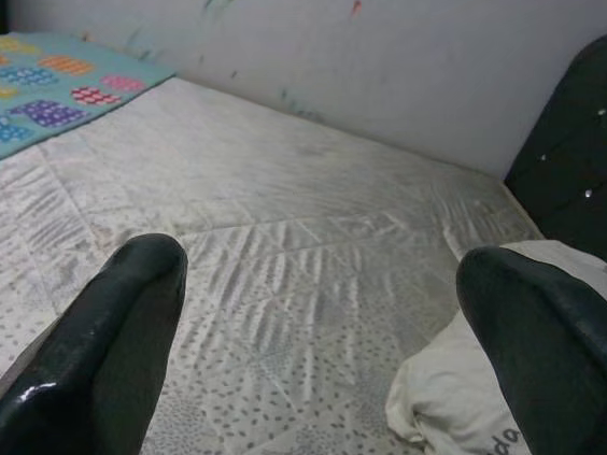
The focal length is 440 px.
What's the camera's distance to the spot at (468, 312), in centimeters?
10.2
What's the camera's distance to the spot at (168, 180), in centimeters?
91.8
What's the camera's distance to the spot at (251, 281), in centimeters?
71.9
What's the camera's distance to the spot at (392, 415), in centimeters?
55.6
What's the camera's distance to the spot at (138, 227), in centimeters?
75.3
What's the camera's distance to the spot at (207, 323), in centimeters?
61.3
